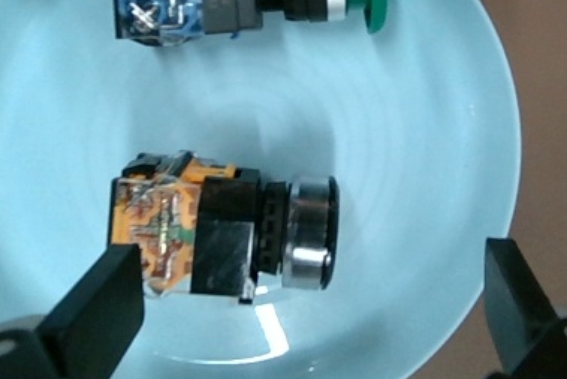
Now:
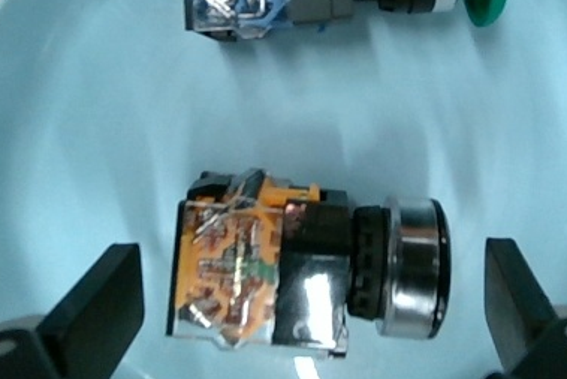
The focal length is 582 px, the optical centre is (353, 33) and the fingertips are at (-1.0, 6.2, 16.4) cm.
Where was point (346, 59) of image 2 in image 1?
[262, 58]
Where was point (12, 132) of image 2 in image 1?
out of view
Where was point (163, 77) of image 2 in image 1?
[105, 73]
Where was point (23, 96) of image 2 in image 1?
out of view
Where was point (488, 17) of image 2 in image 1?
[372, 26]
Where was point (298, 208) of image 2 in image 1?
[214, 184]
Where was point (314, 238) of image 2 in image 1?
[225, 208]
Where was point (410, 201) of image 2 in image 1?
[311, 178]
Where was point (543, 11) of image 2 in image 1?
[430, 17]
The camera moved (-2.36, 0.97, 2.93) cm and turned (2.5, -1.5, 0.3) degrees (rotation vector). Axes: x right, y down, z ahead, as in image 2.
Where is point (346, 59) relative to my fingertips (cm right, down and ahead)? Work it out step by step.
Same point in image 1: (262, 58)
Lens distortion: small
Without the rotation = (262, 58) rotated by (-2.5, 1.5, -0.3) degrees = (278, 84)
Parallax in x = 278 − 346 = -68 px
Pixels from centre = 278 − 353 = -75 px
Depth = (focal length × move right − pixels from centre × move ahead) / parallax = (582 × (-2.36) − (-75) × 2.93) / (-68) = (-1373.52 − (-219.75)) / (-68) = -1153.77 / (-68) = 17.0 cm
Right of the camera = (x − centre x) × depth / focal length = (346 − 353) × 17.0 / 582 = -0.2 cm
Down from the camera = (y − centre y) × depth / focal length = (59 − 33) × 17.0 / 582 = 0.8 cm
Offset = (right, down, depth) − fingertips = (-0.2, 0.8, 17.0) − (-1.0, 6.2, 16.4) = (0.8, -5.4, 0.6) cm
Between the fingers? no
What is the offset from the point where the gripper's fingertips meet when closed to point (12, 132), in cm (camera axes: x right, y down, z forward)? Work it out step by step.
Same point in image 1: out of view, so can't triangulate
Depth by eye ≈ 15.2 cm
Right of the camera = (x − centre x) × depth / focal length = (12 − 353) × 15.2 / 582 = -8.9 cm
Down from the camera = (y − centre y) × depth / focal length = (132 − 33) × 15.2 / 582 = 2.6 cm
Offset = (right, down, depth) − fingertips = (-8.9, 2.6, 15.2) − (-1.0, 6.2, 16.4) = (-7.9, -3.6, -1.2) cm
Between the fingers? no
